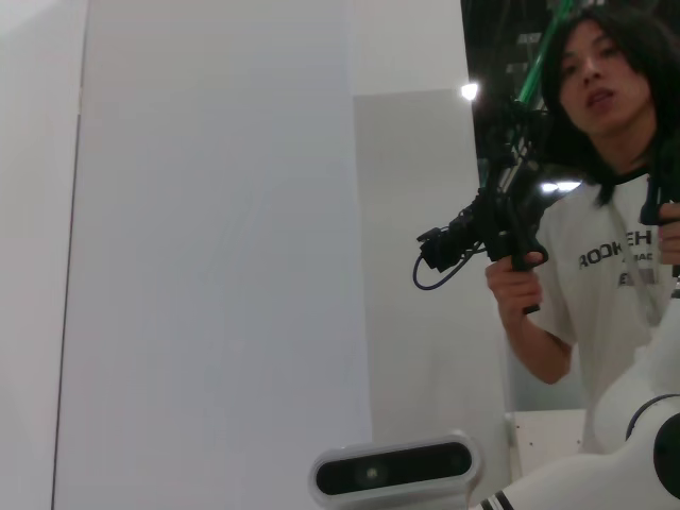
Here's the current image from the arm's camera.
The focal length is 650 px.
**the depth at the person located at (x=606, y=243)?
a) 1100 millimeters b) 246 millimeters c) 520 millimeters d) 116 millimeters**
a) 1100 millimeters

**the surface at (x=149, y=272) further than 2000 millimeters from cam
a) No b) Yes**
a) No

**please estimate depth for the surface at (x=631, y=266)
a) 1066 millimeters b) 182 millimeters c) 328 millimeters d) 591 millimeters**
a) 1066 millimeters

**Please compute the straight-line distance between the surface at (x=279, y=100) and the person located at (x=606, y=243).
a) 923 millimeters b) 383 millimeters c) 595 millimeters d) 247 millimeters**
c) 595 millimeters

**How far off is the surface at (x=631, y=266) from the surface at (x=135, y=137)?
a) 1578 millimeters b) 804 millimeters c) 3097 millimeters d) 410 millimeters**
b) 804 millimeters

